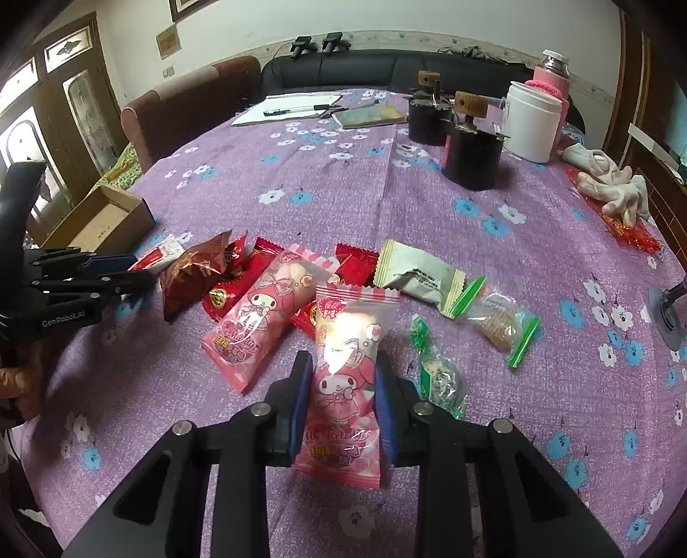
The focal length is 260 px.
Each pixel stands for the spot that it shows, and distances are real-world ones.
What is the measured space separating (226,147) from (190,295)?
0.975 feet

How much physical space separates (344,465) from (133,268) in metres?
0.225

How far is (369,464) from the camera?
0.095 m

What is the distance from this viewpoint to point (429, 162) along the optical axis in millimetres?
251

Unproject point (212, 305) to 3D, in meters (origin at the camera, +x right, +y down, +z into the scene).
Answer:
(-0.082, 0.011, 0.154)

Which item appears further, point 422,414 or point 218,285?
point 218,285

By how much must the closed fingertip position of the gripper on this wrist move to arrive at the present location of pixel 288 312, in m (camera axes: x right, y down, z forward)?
(-0.031, -0.023, 0.015)

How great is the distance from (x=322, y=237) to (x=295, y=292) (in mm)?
65

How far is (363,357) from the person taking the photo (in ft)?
0.367

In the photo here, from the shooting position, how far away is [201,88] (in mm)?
970

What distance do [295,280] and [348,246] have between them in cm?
4.1

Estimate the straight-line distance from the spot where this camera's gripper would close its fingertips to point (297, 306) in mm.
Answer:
41

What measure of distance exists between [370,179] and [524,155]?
24.5cm

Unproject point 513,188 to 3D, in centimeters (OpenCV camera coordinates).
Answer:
(18.0, -10.5, 21.9)

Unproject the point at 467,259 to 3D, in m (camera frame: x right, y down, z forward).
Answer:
(0.090, -0.021, 0.173)

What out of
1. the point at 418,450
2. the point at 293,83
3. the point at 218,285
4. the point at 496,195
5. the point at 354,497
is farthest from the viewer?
the point at 293,83

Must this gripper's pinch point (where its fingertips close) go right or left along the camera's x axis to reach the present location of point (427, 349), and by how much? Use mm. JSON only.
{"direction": "right", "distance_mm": 43}

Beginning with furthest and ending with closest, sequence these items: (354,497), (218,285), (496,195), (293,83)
(293,83) > (496,195) > (218,285) > (354,497)

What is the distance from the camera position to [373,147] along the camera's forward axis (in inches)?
11.28

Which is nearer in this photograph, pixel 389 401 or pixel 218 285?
pixel 389 401

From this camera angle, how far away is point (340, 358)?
0.112 m

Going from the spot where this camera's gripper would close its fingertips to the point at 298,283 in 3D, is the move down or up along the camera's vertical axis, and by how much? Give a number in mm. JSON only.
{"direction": "up", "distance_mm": 39}

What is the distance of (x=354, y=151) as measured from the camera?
280 mm

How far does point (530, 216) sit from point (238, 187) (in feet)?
0.981

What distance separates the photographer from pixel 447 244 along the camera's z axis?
182 millimetres

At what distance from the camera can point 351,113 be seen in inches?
14.45
